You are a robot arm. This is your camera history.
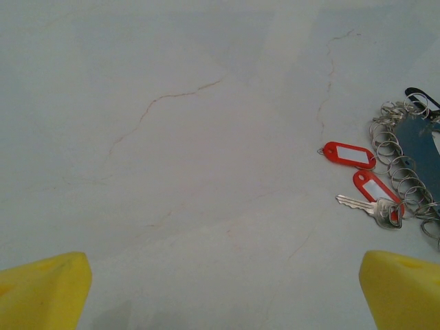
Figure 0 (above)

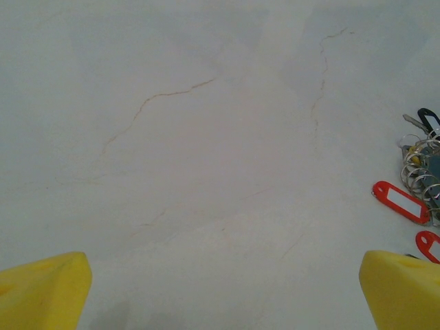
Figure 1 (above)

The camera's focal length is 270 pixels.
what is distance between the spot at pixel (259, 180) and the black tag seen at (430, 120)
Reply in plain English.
~22.3 centimeters
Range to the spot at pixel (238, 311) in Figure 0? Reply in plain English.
16.2 centimeters, roughly.
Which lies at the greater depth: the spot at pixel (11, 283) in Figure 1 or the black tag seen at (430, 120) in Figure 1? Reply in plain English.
The black tag seen at (430, 120) in Figure 1, I'd say.
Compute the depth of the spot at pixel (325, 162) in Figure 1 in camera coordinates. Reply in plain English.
That's 23.5 centimeters.
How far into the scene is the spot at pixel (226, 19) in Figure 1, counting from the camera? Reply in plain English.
32.2 centimeters.
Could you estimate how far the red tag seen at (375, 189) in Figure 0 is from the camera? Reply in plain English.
Around 22.7 centimeters.
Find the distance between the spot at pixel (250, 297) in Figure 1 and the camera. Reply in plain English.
Around 16.7 centimeters.
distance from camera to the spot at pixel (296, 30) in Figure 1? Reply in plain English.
That's 34.0 centimeters.
